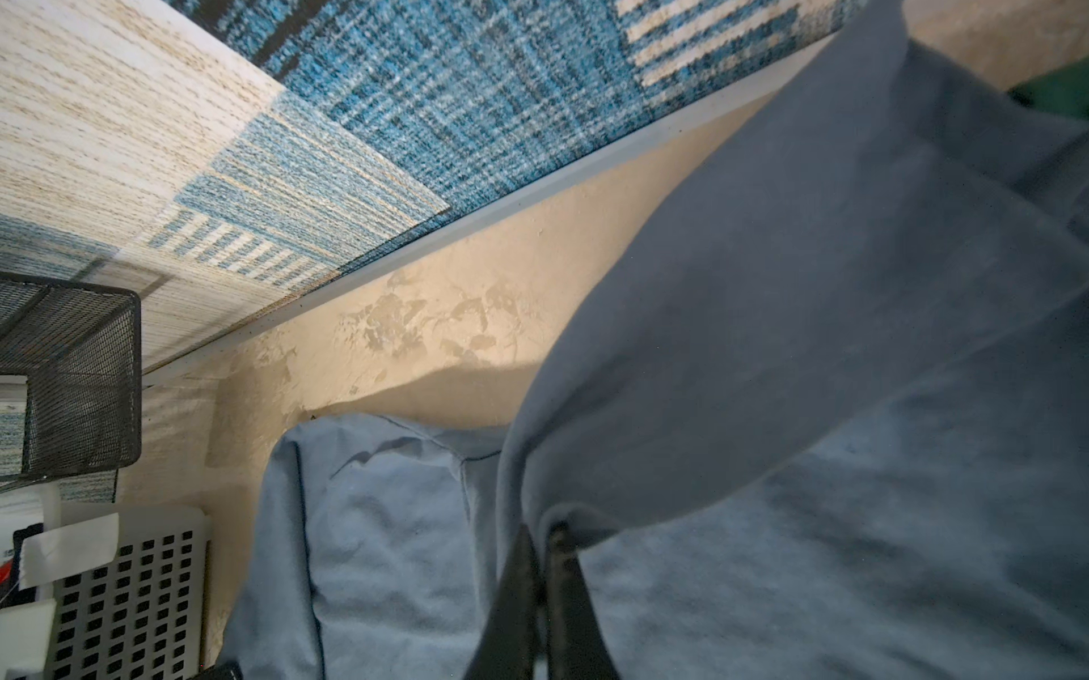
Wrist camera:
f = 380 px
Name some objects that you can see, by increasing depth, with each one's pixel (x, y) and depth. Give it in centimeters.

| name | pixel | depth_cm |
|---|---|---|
| blue patterned rug | [477, 102] | 19.7 |
| gray plastic basket | [139, 614] | 28.2 |

